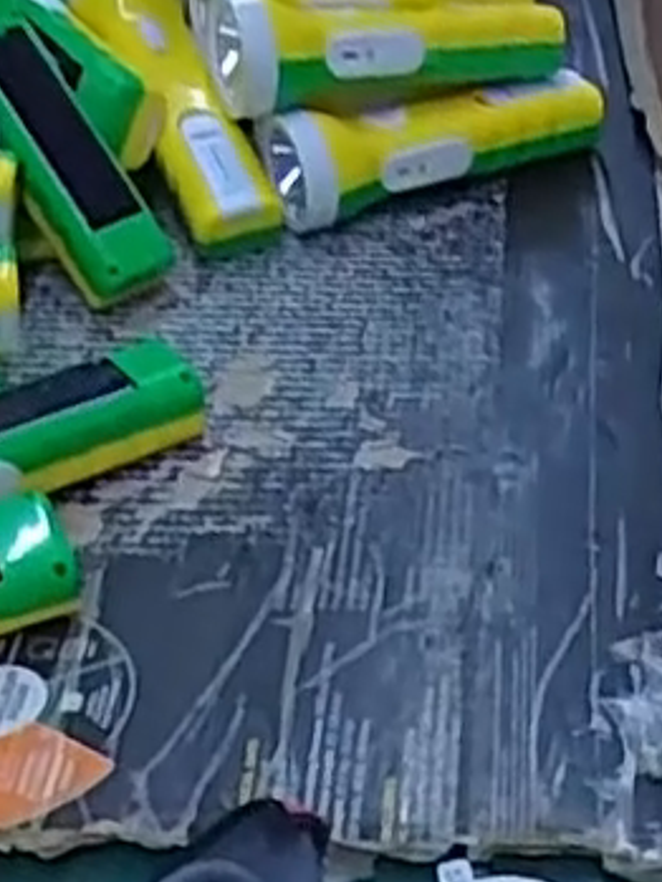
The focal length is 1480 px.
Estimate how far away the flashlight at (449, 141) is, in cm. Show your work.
Edge pixels: (272, 182), (595, 83)
Real span ≈ 15.9 cm
Span in the image = √((595 - 272)² + (182 - 83)²) = 338 px
Distance = focal length · real span / span in the image = 1480 · 15.9 / 338 = 69.6 cm
